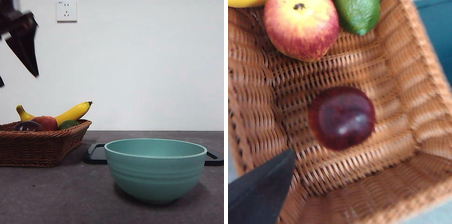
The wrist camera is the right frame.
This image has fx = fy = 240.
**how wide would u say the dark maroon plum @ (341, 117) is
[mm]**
About 61 mm

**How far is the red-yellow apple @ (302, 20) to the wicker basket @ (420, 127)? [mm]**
About 159 mm

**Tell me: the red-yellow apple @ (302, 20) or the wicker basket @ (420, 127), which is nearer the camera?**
The red-yellow apple

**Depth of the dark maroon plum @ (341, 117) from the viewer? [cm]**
About 20.8 cm

